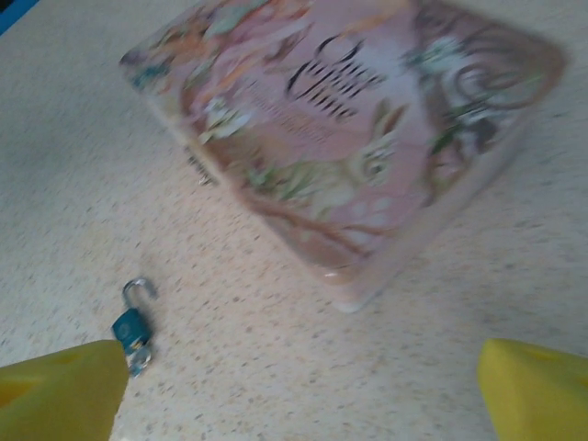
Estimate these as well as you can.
Q1. Tell me if the key near 139,356 is further right than the fingers. Yes or no?
A1. No

Q2. I need the approach-axis distance from the fingertips to the key near 139,356. Reply in plain English.
A2. Counting only the direction the gripper points, the key near 139,356 is ahead of the jaw tips by 11.5 centimeters.

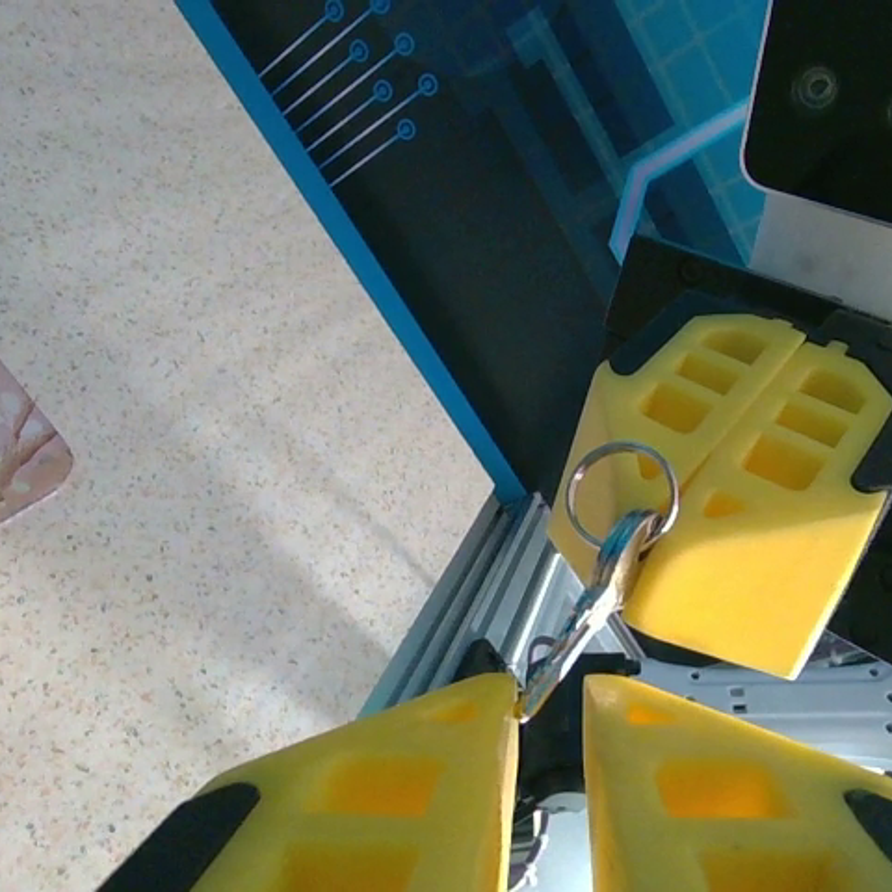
Q3. I need the approach-axis distance from the fingertips to the key near 588,614. Reply in plain English.
A3. Counting only the direction the gripper points, the key near 588,614 is ahead of the jaw tips by 0.8 centimeters.

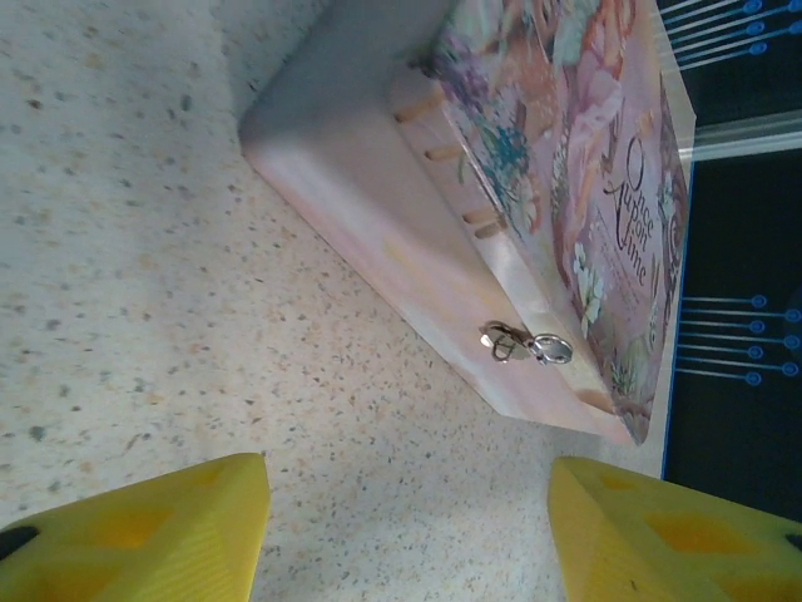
Q4. I need the approach-axis distance from the fingertips to the pink tin box near 376,188. Reply in plain English.
A4. Counting only the direction the gripper points, the pink tin box near 376,188 is ahead of the jaw tips by 8.3 centimeters.

